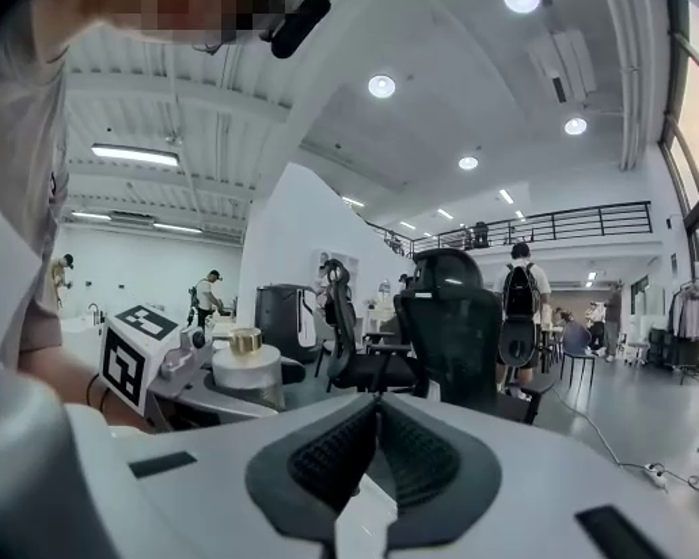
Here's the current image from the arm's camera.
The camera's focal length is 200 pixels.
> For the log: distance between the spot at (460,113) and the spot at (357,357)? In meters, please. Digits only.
5.38
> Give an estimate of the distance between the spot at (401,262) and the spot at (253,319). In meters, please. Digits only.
3.86
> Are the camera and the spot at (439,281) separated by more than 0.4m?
Yes.
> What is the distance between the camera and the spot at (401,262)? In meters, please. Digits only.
5.37
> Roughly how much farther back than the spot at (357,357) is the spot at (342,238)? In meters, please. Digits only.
2.80
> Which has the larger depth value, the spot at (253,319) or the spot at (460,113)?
spot at (460,113)
